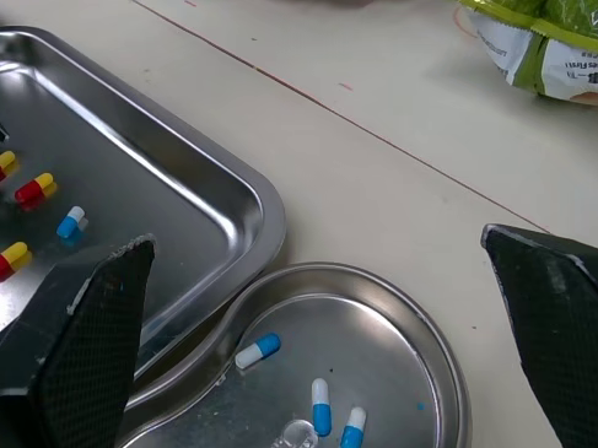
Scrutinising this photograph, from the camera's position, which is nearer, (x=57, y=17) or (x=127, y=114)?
(x=127, y=114)

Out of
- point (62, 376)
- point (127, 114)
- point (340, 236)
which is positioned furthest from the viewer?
point (127, 114)

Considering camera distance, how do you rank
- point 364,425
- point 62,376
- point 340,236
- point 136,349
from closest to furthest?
point 62,376 → point 136,349 → point 364,425 → point 340,236

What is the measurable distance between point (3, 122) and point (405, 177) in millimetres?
273

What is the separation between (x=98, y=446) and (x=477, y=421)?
0.18 metres

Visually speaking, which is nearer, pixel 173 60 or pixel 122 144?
pixel 122 144

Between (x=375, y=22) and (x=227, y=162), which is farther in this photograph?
(x=375, y=22)

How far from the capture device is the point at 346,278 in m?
0.23

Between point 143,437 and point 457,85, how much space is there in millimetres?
318

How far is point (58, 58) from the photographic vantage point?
337 mm

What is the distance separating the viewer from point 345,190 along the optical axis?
28.6 centimetres

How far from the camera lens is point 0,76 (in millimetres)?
348

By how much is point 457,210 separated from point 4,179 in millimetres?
273

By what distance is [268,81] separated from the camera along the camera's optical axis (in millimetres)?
356

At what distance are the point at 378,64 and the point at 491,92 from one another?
88 millimetres

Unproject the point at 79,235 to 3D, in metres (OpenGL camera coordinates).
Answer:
(-0.122, -0.006, -0.258)

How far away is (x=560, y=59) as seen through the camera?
29.3 cm

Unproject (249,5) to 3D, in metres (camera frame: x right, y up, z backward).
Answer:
(-0.045, 0.200, -0.430)

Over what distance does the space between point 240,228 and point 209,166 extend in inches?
1.66

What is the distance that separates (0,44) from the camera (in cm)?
34.8

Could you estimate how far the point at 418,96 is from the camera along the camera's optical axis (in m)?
0.35

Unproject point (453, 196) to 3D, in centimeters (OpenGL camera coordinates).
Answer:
(9.2, 1.6, -28.8)

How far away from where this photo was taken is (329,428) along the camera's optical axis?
0.648 ft
